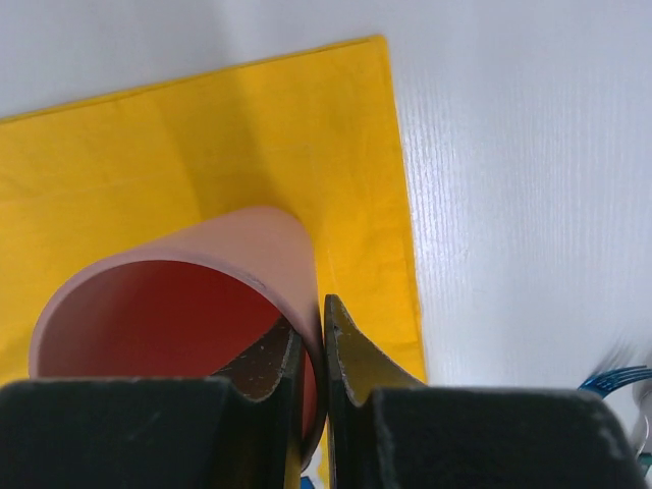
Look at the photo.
Operator: Please compute the straight-line distance between the spot at pixel (431,445) and the spot at pixel (577,76). Report lengths in meters. Number only.
Robot: 0.258
Operator: Please compute the straight-line distance between the spot at pixel (58,132) and the spot at pixel (233,184). Report lengths in meters. Number only.
Robot: 0.099
Operator: Please compute the straight-line distance between the spot at pixel (89,284) and the spot at pixel (435,28). Report lengths in meters. Number only.
Robot: 0.202
